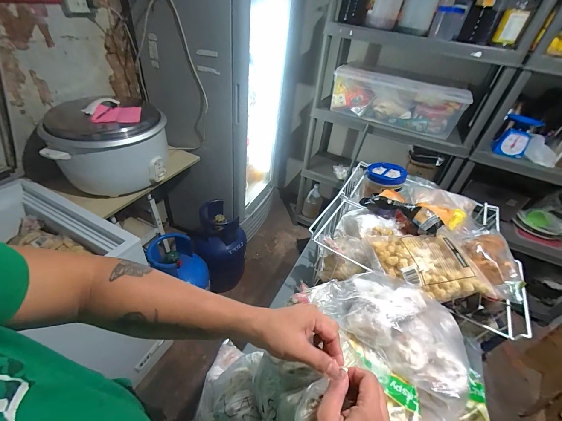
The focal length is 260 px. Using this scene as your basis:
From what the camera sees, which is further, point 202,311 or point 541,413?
point 541,413

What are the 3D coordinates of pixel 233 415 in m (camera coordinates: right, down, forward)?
(-0.074, 0.324, 0.413)

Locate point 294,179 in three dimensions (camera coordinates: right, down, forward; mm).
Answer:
(117, -259, 2210)

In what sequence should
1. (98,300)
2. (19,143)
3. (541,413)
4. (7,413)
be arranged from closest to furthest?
(7,413)
(98,300)
(19,143)
(541,413)

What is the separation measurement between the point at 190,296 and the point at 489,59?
4.424 feet

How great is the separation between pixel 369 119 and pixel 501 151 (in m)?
0.626

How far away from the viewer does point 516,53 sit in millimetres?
984

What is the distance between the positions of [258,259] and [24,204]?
1235 millimetres

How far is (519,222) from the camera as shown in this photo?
1.412 m

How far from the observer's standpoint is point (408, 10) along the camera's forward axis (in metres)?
1.084

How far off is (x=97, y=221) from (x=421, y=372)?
1034mm

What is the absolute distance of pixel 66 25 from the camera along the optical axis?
41.23 inches

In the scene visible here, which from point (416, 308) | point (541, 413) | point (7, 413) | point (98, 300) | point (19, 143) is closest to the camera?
point (7, 413)

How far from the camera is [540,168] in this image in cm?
117.3

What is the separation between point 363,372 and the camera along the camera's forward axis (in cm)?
33.0

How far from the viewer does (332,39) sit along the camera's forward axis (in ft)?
4.134

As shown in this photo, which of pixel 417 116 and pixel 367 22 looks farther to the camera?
pixel 417 116

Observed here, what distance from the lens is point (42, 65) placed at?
102.2cm

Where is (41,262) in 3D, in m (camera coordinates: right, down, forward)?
(-0.264, 0.057, 0.289)

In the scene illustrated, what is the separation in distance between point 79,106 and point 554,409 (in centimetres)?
237.2

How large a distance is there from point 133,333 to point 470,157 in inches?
58.78

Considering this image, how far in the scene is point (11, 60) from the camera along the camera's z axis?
0.931 metres

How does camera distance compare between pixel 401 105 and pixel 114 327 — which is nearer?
pixel 114 327
